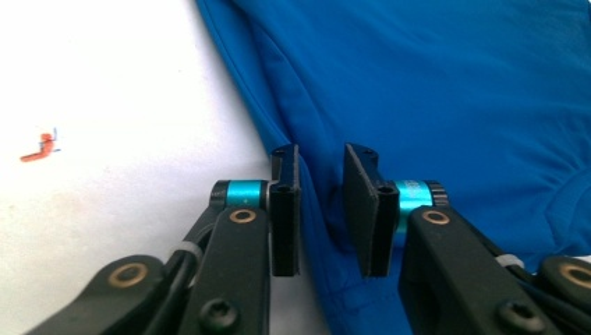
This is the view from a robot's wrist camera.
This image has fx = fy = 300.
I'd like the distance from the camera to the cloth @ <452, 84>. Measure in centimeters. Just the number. 17.5
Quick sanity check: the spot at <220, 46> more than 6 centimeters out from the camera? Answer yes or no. yes
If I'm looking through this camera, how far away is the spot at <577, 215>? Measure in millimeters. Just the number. 167
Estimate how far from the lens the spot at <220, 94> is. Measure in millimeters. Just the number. 126
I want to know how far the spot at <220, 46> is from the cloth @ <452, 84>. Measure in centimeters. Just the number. 13.2
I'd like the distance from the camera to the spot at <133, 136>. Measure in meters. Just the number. 0.107
